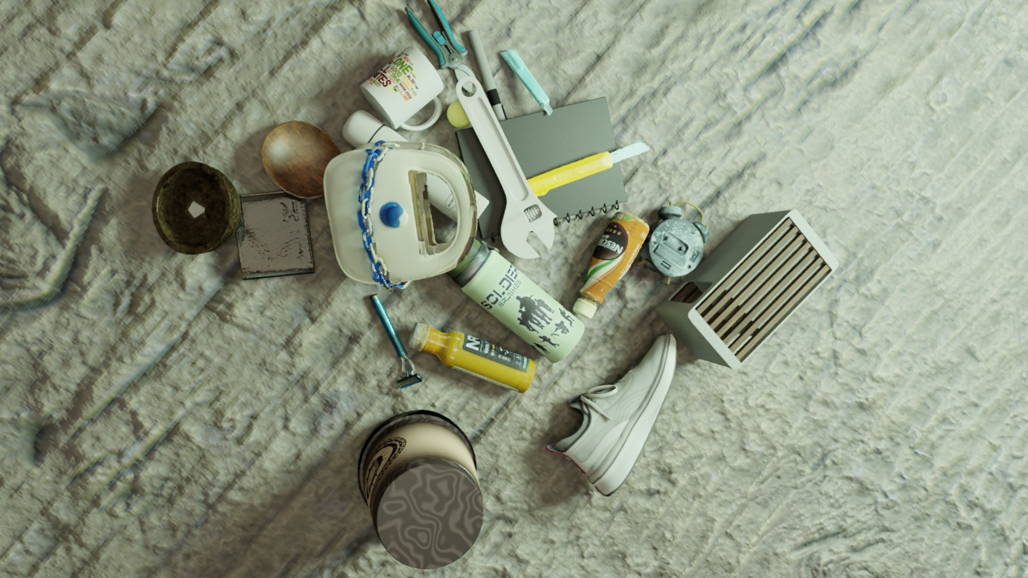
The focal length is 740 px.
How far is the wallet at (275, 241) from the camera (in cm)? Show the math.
Edge pixels: (275, 192), (275, 276)
Actual size across the view ≈ 11.7 cm
Size in the image = 276 - 192 = 84 px
Distance from the camera = focal length × actual size / size in the image = 740 × 11.7 / 84 = 103.1 cm
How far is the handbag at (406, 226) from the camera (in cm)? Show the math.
Edge pixels: (327, 215), (477, 215)
Actual size across the view ≈ 20.0 cm
Size in the image = 477 - 327 = 150 px
Distance from the camera = focal length × actual size / size in the image = 740 × 20.0 / 150 = 98.7 cm
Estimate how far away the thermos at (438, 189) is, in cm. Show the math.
Edge pixels: (347, 119), (479, 217)
Actual size across the view ≈ 23.2 cm
Size in the image = √((479 - 347)² + (217 - 119)²) = 164 px
Distance from the camera = focal length × actual size / size in the image = 740 × 23.2 / 164 = 104.7 cm
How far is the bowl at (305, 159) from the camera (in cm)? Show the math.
Edge pixels: (262, 144), (325, 169)
Actual size across the view ≈ 9.5 cm
Size in the image = √((325 - 262)² + (169 - 144)²) = 68 px
Distance from the camera = focal length × actual size / size in the image = 740 × 9.5 / 68 = 103.4 cm
